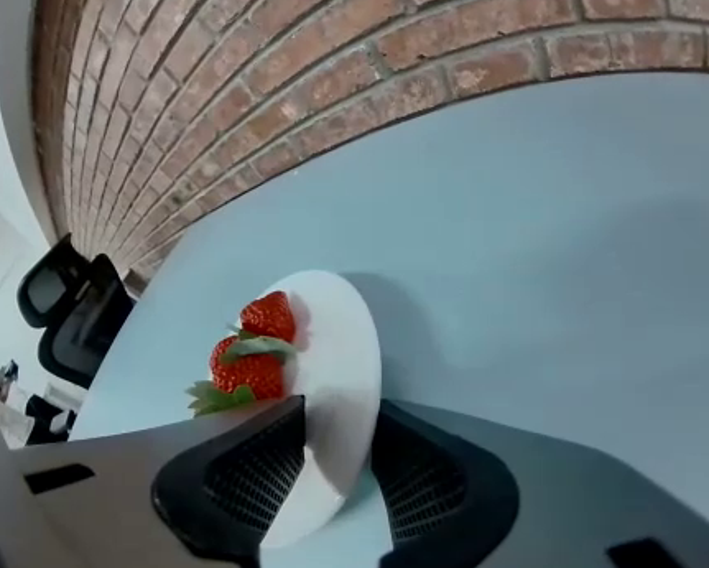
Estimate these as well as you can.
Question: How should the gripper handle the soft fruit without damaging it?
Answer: Grip it very gently, without squeezing.

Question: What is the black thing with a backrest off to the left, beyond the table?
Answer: An office chair.

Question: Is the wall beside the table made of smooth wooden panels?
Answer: No, the wall is brick.

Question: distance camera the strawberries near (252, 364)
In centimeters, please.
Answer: 12.1

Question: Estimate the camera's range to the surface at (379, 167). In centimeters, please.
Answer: 25.0

